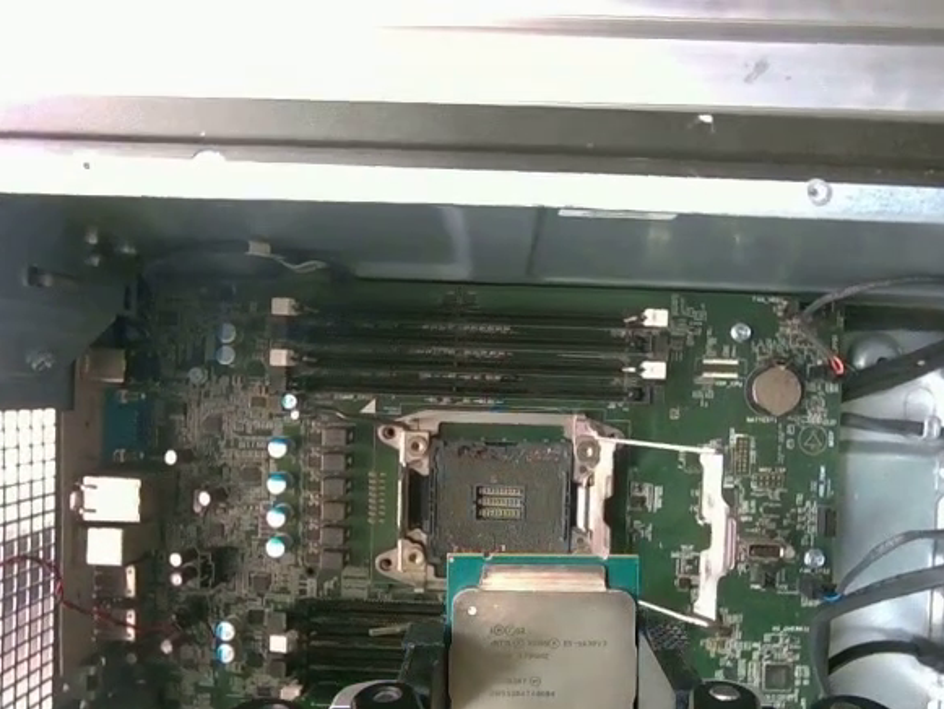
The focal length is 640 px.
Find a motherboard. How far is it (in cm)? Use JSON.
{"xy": [355, 434], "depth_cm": 27.3}
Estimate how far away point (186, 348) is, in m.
0.273
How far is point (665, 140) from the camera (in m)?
0.121
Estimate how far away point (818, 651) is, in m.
0.268
